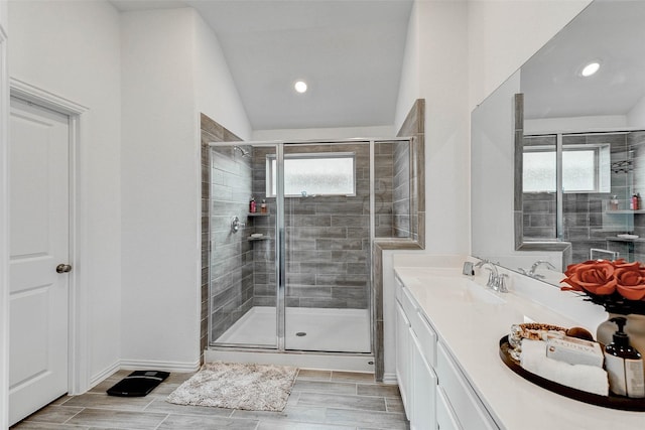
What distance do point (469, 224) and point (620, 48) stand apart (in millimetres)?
1516

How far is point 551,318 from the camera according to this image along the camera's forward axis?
138cm

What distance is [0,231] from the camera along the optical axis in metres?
1.51

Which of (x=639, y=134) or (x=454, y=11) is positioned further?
(x=454, y=11)

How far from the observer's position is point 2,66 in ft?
5.03

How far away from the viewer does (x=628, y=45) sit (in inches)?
43.2

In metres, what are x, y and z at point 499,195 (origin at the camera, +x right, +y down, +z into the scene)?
(1.11, -0.12, 1.97)

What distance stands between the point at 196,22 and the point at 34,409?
318cm

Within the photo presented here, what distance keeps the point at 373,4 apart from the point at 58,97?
2594 millimetres

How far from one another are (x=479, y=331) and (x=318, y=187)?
2408 millimetres

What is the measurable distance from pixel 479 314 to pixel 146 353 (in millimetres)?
2712

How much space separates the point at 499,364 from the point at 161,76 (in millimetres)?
3132

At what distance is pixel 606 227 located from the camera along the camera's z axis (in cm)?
119

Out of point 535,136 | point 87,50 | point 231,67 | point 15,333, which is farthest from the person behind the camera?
point 231,67

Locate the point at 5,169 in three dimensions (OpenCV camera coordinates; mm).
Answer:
(-1551, -222, 1537)

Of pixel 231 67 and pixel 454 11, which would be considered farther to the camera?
pixel 231 67

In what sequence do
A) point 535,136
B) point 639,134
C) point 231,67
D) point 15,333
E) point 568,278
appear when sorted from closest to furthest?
point 568,278
point 639,134
point 535,136
point 15,333
point 231,67

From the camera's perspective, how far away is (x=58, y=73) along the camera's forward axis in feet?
7.30

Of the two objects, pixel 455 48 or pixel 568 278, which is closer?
pixel 568 278

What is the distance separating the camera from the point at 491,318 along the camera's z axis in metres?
1.36

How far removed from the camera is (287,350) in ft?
9.29

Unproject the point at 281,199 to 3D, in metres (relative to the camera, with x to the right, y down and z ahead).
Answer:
(-0.39, -0.15, 3.02)

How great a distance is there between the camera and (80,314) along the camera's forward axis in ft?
7.80
